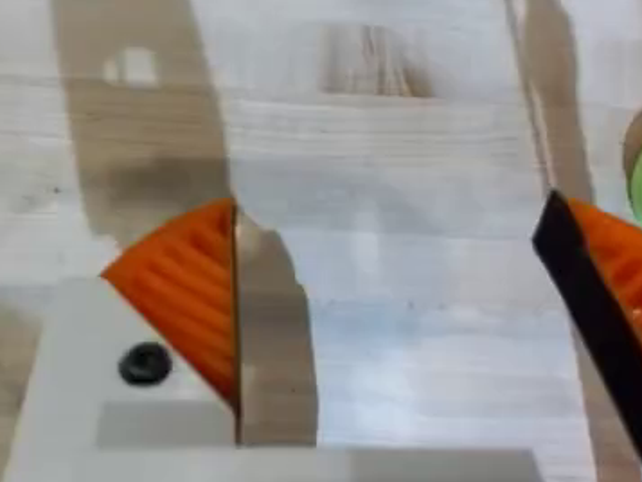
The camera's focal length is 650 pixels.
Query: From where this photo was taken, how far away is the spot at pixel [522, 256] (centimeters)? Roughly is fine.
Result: 48 cm
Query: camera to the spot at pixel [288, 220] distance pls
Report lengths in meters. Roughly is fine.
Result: 0.46 m
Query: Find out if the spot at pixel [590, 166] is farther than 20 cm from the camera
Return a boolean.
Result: True
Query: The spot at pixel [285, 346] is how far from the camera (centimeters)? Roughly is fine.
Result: 47 cm
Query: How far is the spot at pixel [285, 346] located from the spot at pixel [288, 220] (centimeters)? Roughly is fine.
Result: 9 cm
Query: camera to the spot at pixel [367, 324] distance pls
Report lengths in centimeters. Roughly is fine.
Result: 48 cm
